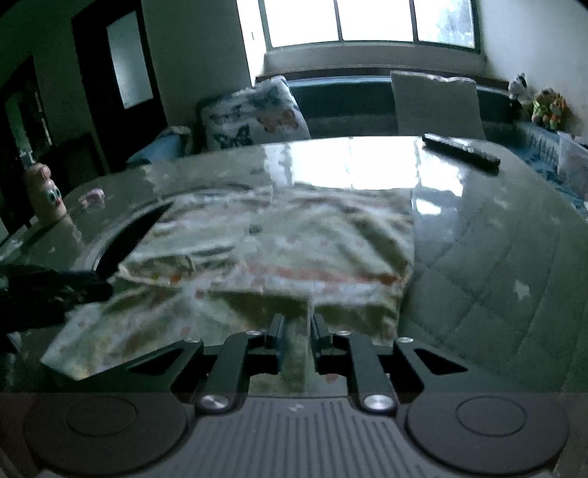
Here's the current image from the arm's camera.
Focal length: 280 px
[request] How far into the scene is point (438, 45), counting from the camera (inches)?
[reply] Depth: 73.3 in.
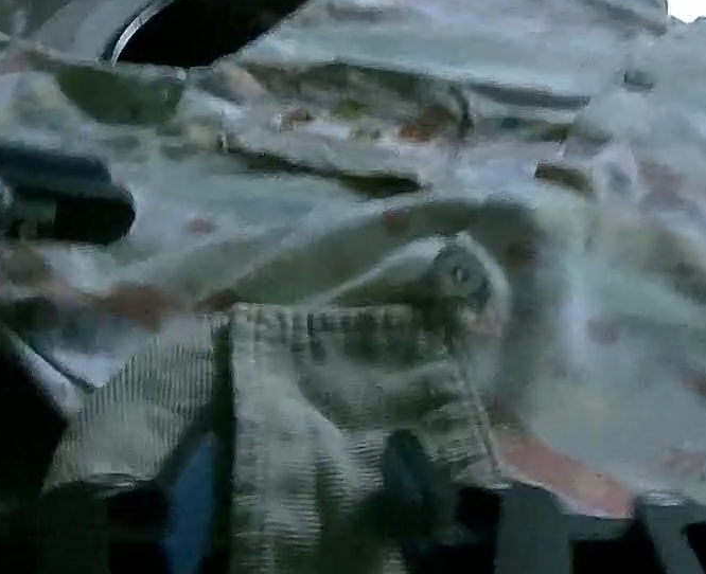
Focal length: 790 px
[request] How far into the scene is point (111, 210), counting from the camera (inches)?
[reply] Depth: 8.1 in.
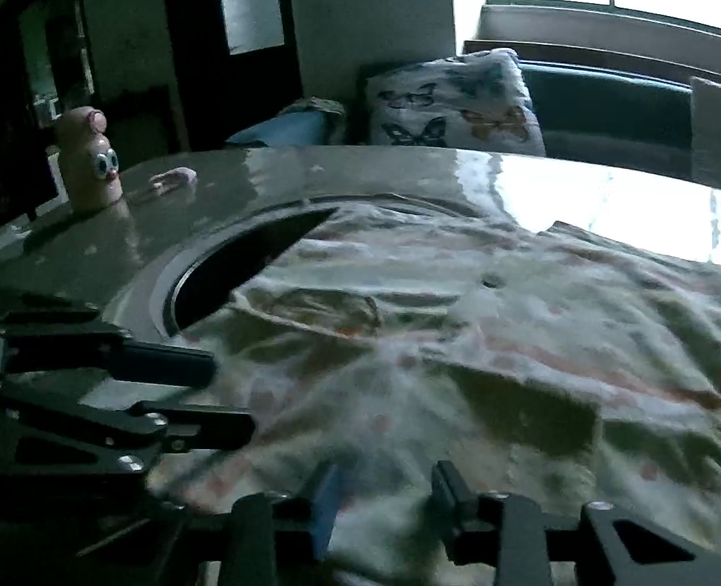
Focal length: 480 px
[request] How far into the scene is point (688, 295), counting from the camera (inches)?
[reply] Depth: 9.9 in.
